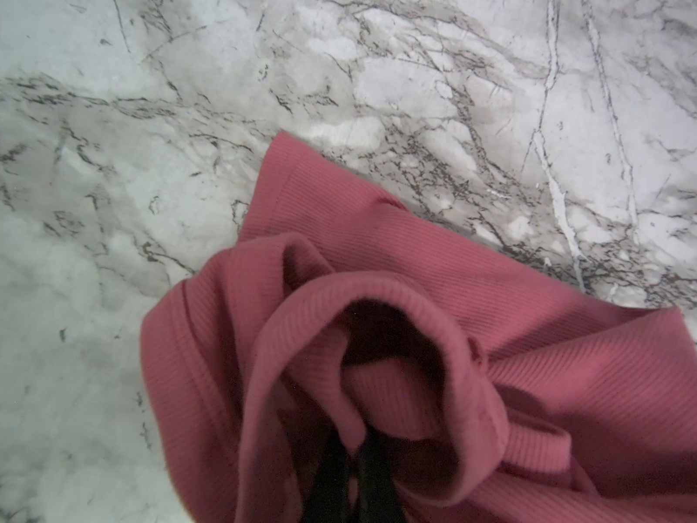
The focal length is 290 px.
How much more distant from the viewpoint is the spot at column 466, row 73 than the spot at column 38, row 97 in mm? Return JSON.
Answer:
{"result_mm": 36}
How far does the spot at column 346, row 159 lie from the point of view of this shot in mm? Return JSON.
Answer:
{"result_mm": 153}
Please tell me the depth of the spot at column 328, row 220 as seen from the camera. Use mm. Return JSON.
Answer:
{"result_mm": 126}
